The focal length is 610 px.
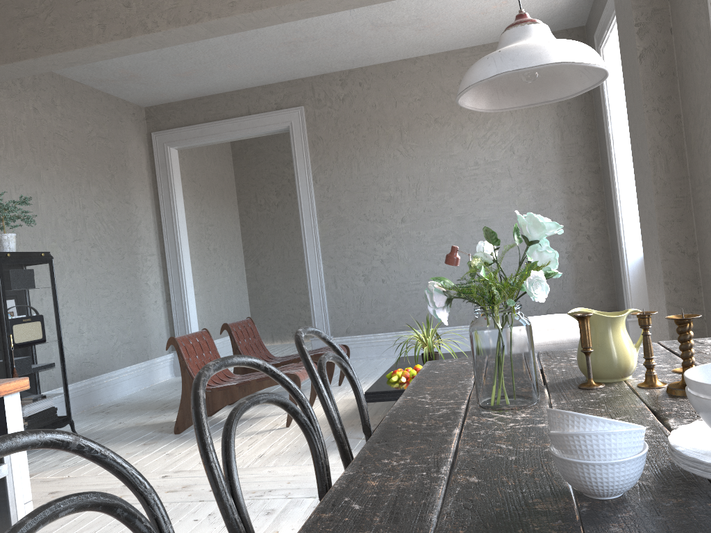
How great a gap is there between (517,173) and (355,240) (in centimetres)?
194

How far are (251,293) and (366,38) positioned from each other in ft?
16.3

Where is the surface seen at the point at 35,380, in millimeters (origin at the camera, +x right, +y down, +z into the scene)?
(-2568, 845, 4551)

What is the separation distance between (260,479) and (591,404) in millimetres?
2437

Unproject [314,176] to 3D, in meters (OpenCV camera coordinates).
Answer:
(-0.77, -1.03, 7.07)

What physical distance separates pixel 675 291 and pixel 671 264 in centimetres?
16

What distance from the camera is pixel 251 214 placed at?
9.75 m

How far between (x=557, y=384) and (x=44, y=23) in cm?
440

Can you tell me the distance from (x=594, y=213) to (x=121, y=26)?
4.72 m

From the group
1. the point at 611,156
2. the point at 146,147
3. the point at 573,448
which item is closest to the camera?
the point at 573,448

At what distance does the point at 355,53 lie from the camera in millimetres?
6480

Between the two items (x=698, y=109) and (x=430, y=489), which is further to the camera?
(x=698, y=109)

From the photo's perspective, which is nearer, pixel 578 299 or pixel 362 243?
pixel 578 299

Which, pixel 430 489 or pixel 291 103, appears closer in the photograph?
pixel 430 489

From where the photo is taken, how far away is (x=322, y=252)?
23.2 feet

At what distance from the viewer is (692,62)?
10.4ft

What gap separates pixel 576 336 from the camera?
12.6 feet

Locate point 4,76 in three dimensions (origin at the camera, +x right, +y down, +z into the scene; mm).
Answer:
(-2807, -1412, 4572)

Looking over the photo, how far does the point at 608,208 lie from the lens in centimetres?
630

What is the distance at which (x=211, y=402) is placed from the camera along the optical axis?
4.43 metres

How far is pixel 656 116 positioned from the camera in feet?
11.4

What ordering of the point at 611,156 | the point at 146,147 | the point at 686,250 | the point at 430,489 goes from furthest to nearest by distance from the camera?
1. the point at 146,147
2. the point at 611,156
3. the point at 686,250
4. the point at 430,489

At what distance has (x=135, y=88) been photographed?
6.77 metres
